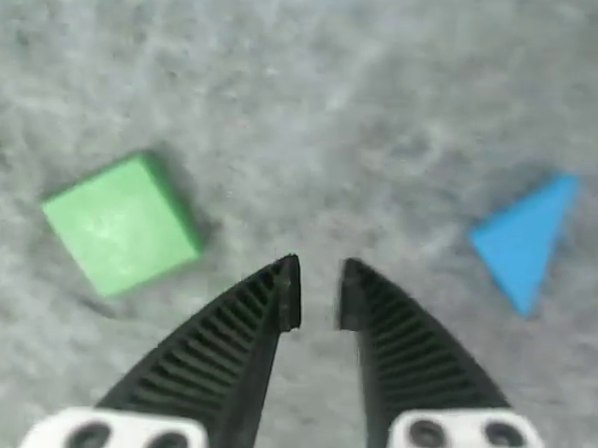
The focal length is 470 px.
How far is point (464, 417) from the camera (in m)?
0.076
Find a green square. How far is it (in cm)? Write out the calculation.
Position in the image: (121, 220)
Endpoints: (71, 254), (180, 197)
Size in pixels = √((180 − 71)² + (254 − 197)²) = 123 px
Actual size ≈ 3.8 cm
Depth = focal length × actual size / size in pixels = 470 × 3.8 / 123 = 14.5 cm
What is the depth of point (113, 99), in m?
0.142
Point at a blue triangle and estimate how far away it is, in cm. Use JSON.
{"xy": [523, 240], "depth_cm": 14.7}
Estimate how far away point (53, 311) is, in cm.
16.2
